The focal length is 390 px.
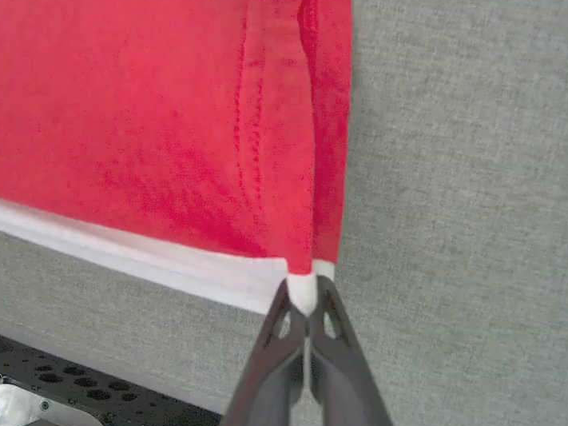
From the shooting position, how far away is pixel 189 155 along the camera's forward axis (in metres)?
0.135

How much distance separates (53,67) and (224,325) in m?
0.115

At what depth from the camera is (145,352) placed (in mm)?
168

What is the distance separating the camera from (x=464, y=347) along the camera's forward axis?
139 mm

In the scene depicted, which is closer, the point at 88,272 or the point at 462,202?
the point at 462,202

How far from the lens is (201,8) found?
12.6cm

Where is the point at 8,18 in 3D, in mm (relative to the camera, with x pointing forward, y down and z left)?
(152, -72, 102)

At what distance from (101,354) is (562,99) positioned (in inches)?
8.12

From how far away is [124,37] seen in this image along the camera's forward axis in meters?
0.139

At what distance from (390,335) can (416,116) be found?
0.081 metres

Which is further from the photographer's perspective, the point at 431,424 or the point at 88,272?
the point at 88,272

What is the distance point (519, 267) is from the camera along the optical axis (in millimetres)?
134

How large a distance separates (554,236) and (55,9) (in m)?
0.194

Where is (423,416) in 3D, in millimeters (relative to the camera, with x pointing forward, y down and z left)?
(142, 77, -53)

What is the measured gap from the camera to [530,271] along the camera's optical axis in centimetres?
13.3

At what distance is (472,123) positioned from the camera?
0.446 ft

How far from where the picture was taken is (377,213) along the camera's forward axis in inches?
5.62

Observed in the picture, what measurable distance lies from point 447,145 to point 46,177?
0.491 ft

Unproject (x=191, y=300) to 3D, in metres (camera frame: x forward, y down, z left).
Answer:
(0.164, 0.036, 0.038)

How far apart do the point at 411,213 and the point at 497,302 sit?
0.147ft

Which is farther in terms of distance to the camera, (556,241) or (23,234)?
(23,234)
